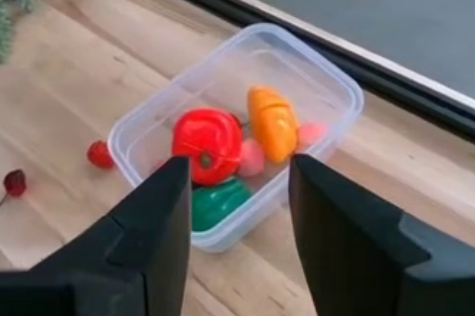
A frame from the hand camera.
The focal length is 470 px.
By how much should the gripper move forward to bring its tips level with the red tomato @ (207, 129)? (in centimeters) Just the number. 23.3
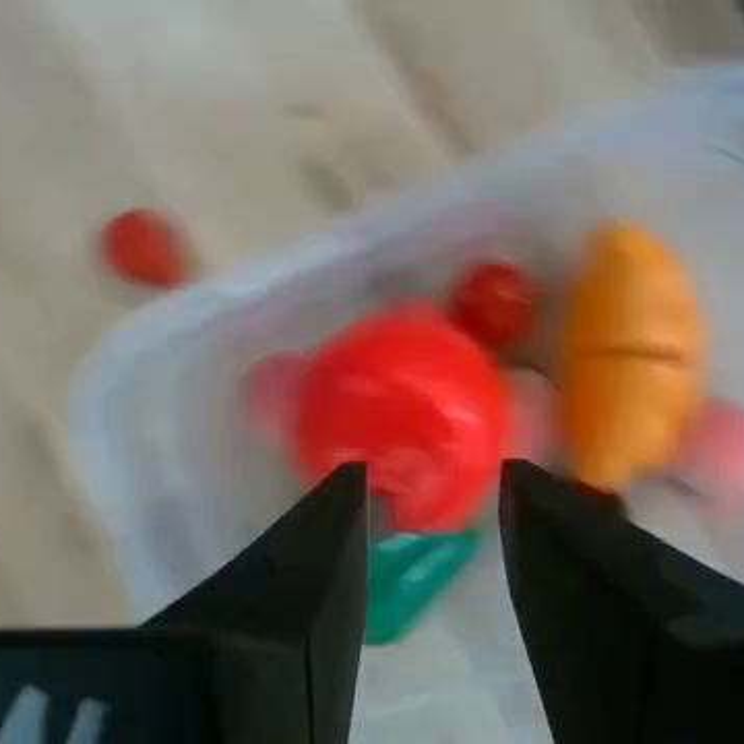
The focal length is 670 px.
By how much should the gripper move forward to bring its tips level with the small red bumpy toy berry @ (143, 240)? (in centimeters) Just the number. 12.4
